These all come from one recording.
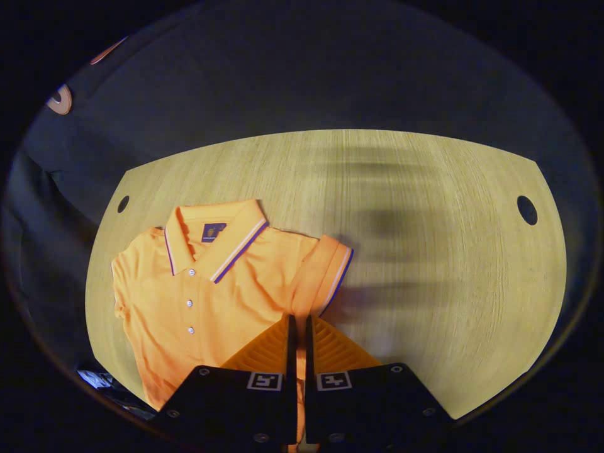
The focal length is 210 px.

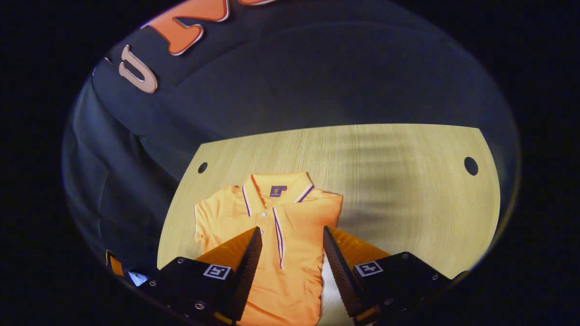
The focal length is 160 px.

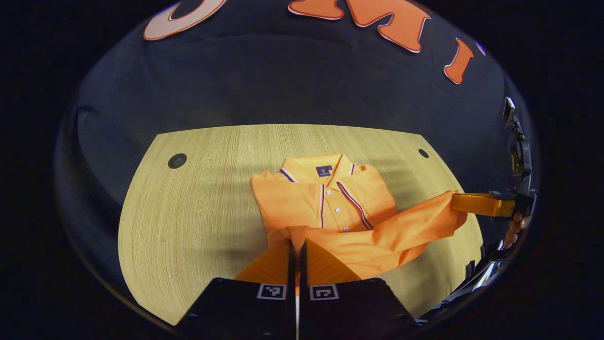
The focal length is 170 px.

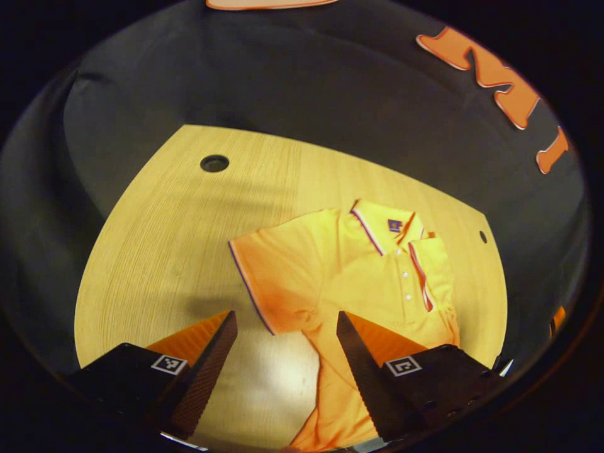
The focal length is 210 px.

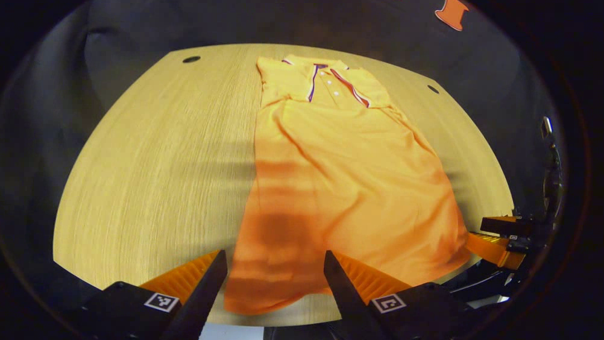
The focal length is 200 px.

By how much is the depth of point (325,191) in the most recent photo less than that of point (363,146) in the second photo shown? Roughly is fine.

10cm.

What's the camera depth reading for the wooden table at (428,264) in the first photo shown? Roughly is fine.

Roughly 18cm.

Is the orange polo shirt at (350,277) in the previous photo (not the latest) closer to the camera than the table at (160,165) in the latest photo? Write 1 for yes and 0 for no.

0

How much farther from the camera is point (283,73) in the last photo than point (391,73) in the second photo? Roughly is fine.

19cm.

